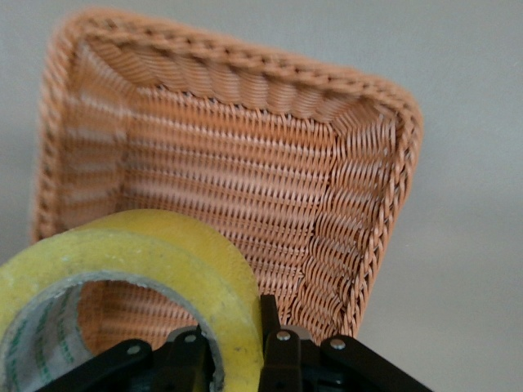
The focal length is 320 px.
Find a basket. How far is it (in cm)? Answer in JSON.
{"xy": [286, 150], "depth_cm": 25.2}
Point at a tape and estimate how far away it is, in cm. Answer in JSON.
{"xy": [162, 251], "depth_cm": 10.8}
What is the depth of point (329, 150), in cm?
25.7
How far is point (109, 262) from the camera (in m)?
0.107
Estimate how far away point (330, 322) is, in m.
0.249
